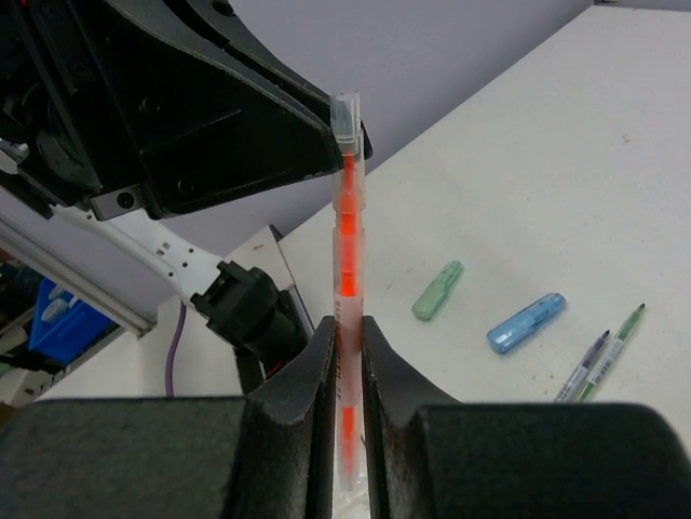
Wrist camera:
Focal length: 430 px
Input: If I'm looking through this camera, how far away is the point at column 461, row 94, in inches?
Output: 31.1 in
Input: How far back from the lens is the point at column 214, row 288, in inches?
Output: 18.7 in
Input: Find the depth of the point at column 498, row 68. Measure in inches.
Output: 31.1 in
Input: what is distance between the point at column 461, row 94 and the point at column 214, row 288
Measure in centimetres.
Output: 58.8 cm
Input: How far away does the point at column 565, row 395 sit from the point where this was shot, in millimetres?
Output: 365 mm
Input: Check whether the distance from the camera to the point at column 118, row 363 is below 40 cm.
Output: nope
